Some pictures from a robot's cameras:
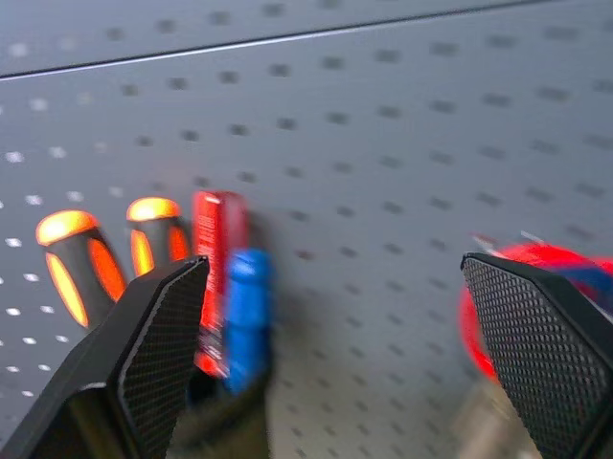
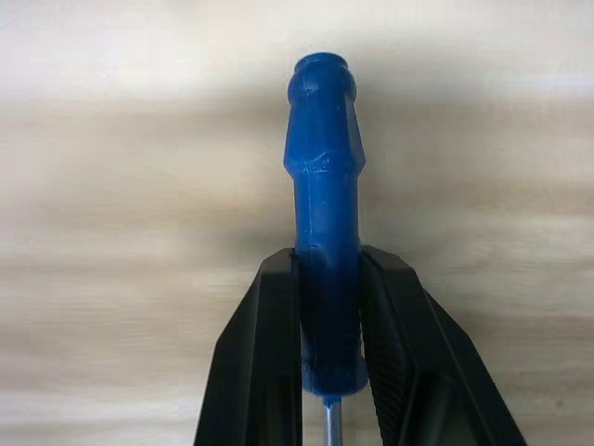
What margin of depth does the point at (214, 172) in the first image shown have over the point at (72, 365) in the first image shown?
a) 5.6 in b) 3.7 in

a)

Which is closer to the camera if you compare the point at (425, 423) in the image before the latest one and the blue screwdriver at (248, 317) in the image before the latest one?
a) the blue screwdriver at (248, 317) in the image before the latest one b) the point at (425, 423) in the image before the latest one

a)

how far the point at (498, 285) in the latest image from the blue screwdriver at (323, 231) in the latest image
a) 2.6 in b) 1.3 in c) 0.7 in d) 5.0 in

a)

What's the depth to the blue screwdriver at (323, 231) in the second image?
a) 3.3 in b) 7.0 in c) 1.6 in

a)

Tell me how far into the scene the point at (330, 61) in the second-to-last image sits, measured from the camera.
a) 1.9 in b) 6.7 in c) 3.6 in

b)

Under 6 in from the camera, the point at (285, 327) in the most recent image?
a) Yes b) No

a)

